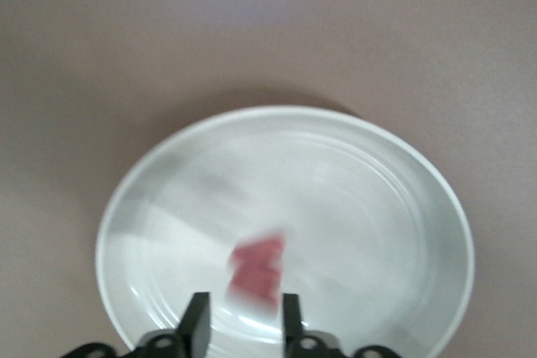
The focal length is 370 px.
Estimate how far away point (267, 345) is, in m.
0.240
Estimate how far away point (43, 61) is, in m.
0.178
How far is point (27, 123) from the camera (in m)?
0.190
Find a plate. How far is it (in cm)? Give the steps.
Location: (372, 223)
Edge pixels: (102, 298), (459, 205)
Apparent size = sqrt((459 - 102)^2 + (298 - 205)^2) = 369 px
Actual size: about 19.2 cm
Depth = focal length * actual size / apparent size = 370 * 19.2 / 369 = 19.3 cm
